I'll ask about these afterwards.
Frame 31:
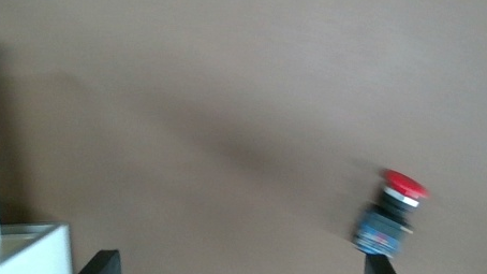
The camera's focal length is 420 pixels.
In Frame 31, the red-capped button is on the right.
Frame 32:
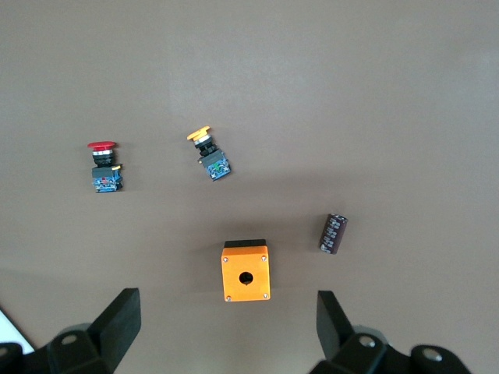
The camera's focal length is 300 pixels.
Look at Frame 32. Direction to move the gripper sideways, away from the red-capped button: right.
